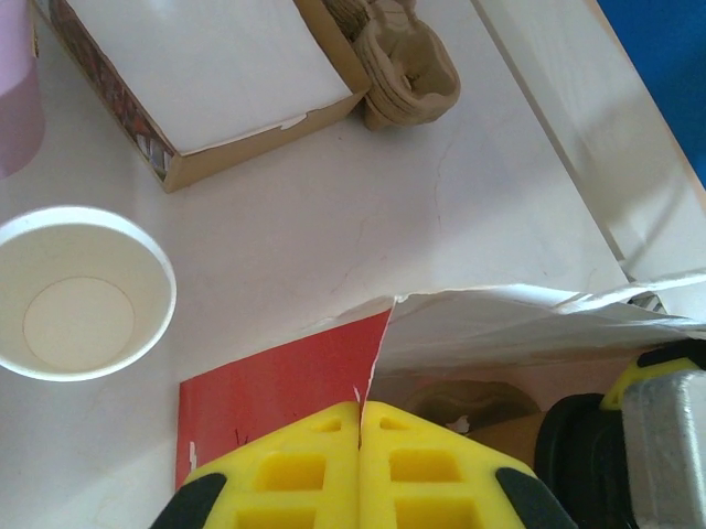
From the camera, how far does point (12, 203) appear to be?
283mm

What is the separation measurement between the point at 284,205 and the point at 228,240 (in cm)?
6.3

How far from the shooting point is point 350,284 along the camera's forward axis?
1.309ft

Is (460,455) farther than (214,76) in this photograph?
No

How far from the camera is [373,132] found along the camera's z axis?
476mm

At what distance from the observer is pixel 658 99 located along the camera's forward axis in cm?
59.9

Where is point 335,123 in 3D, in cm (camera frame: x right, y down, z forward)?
(-1.9, -14.6, 45.1)

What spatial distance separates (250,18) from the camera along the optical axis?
394mm

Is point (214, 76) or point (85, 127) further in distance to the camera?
point (214, 76)

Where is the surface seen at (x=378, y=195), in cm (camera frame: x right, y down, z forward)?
(2.6, -7.1, 45.1)

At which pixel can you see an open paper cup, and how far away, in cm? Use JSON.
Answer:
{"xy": [77, 293], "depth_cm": 28.5}

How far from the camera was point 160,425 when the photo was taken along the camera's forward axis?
0.29 m

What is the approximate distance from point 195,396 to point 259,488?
0.21 meters

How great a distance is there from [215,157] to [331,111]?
12.9 centimetres

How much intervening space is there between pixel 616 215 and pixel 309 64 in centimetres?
55.3

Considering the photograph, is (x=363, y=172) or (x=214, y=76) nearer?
(x=214, y=76)

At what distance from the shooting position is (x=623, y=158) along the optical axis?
65.6 centimetres

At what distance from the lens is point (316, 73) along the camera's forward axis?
416mm

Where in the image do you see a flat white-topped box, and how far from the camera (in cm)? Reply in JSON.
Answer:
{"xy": [211, 66], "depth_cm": 36.1}
